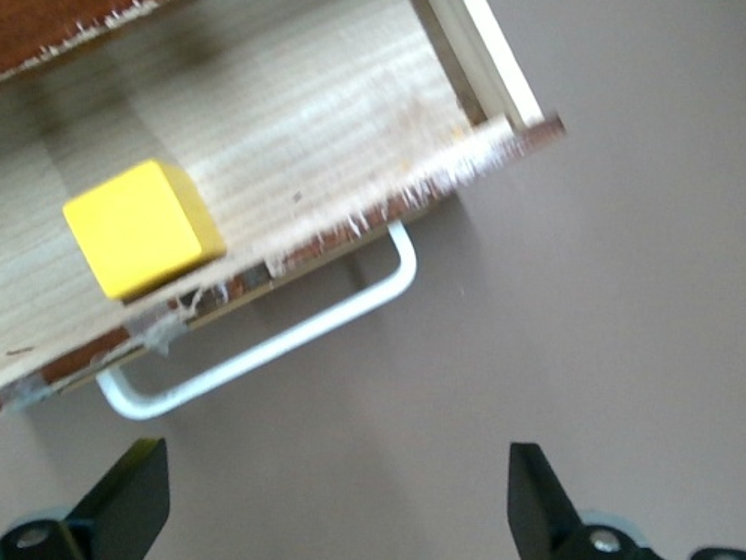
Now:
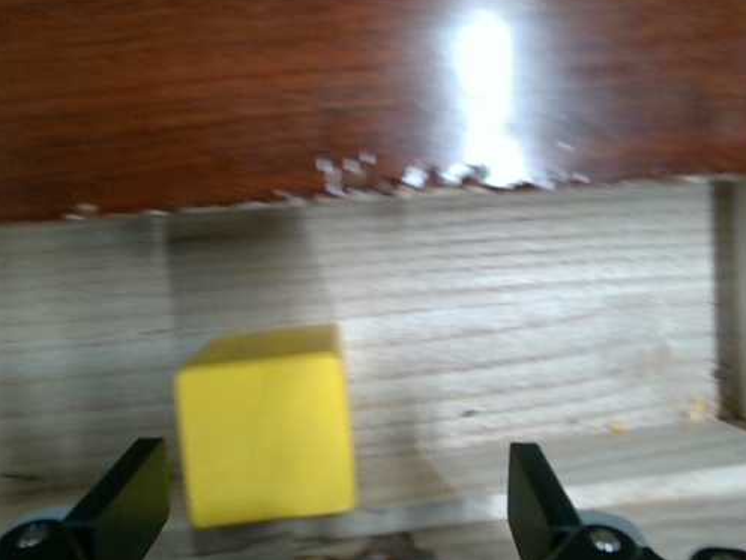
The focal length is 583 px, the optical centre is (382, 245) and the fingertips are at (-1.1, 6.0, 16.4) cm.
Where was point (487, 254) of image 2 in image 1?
[263, 87]
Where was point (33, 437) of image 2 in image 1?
[21, 321]
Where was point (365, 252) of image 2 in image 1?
[184, 118]
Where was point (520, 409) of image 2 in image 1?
[331, 182]
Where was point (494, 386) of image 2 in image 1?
[307, 173]
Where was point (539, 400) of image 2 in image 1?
[342, 171]
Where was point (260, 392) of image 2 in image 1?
[114, 199]
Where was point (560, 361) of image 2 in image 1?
[344, 138]
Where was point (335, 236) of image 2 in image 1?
[159, 112]
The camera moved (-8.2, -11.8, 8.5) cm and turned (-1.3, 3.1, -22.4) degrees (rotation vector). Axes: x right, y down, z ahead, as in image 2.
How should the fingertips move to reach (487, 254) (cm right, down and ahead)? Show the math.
Match in image 1: (263, 87)
Lens distortion: small
Without the rotation = (263, 87) rotated by (1.3, -3.1, 22.4) degrees = (303, 31)
Disparity in y = 31 - 254 = -223 px
Pixels from centre = 31 - 245 = -214 px
Depth = (focal length * move down - pixels from centre * move ahead) / disparity = (583 * (-11.8) - (-214) * 8.5) / (-223) = (-6879.4 - (-1819)) / (-223) = -5060.4 / (-223) = 22.7 cm
Right of the camera = (x - centre x) * depth / focal length = (487 - 382) * 22.7 / 583 = 4.1 cm
Down from the camera = (y - centre y) * depth / focal length = (254 - 245) * 22.7 / 583 = 0.4 cm
From the fingertips = (right, down, depth) - fingertips = (4.1, 0.4, 22.7) - (-1.1, 6.0, 16.4) = (5.2, -5.6, 6.3) cm
Is that point where the fingertips would close? no
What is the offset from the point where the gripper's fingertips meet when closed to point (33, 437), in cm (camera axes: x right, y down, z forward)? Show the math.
Match in image 1: (21, 321)
Lens distortion: small
Without the rotation = (21, 321) rotated by (1.3, -3.1, 22.4) degrees = (-23, 156)
Disparity in y = 156 - 437 = -281 px
Pixels from centre = 156 - 245 = -89 px
Depth = (focal length * move down - pixels from centre * move ahead) / disparity = (583 * (-11.8) - (-89) * 8.5) / (-281) = (-6879.4 - (-756.5)) / (-281) = -6122.9 / (-281) = 21.8 cm
Right of the camera: about -13.2 cm
Down from the camera: about 7.3 cm
From the fingertips = (right, down, depth) - fingertips = (-13.2, 7.3, 21.8) - (-1.1, 6.0, 16.4) = (-12.1, 1.3, 5.4) cm
Is that point where the fingertips would close? no
